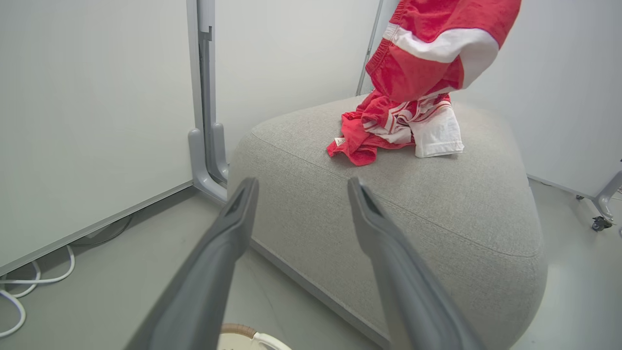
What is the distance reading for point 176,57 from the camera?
54.7 cm

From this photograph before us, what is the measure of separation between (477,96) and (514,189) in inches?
39.78

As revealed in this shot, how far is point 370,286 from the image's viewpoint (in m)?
0.357

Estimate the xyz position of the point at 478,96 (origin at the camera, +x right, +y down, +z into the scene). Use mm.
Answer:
(837, -360, 1160)

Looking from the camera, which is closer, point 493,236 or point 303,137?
point 493,236

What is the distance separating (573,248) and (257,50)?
4.302 ft

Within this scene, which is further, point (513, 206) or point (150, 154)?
point (150, 154)

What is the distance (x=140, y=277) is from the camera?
1.708 ft

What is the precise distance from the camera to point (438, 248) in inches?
11.68

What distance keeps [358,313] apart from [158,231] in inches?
22.10

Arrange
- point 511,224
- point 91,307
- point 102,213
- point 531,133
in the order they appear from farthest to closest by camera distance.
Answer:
point 531,133 > point 102,213 > point 91,307 > point 511,224

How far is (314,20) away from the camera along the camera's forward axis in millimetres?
886

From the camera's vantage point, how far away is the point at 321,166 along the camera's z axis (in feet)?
1.271

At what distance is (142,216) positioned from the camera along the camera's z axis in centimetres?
67.2

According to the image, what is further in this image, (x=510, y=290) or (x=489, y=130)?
(x=489, y=130)

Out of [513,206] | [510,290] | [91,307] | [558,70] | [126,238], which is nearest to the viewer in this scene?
[510,290]

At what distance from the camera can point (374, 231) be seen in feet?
0.226

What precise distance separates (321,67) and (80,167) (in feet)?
3.006

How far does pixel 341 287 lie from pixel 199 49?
63.7 centimetres

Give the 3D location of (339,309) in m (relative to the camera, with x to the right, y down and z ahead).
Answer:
(0.053, 0.270, 0.444)

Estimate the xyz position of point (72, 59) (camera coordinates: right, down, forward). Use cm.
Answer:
(-42.3, -19.3, 39.1)

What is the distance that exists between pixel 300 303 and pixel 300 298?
0.011 metres

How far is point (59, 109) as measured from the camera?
0.402 m
